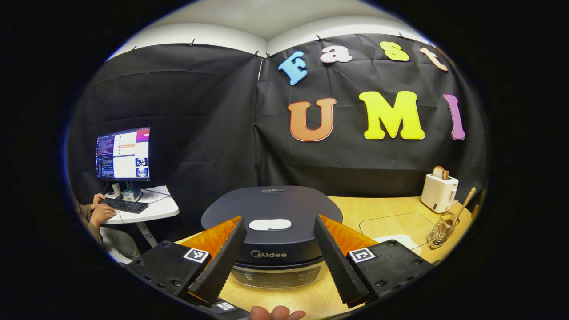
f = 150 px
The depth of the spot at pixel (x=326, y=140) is 73.0 centimetres.
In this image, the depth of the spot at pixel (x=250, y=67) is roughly 90.9 centimetres.
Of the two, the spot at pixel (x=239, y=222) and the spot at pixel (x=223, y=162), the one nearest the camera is the spot at pixel (x=239, y=222).
